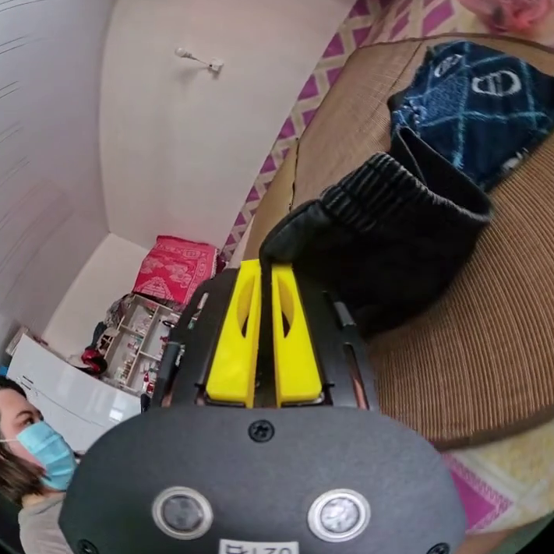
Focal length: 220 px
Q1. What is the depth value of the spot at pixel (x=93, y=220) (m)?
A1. ~2.79 m

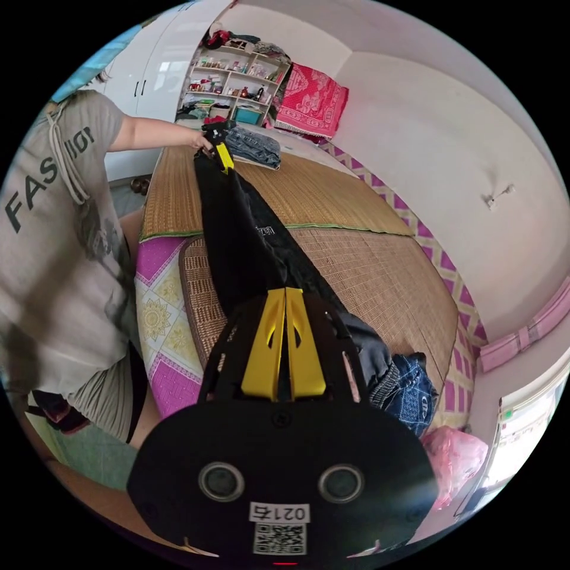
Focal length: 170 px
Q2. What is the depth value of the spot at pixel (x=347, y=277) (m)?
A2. ~0.60 m

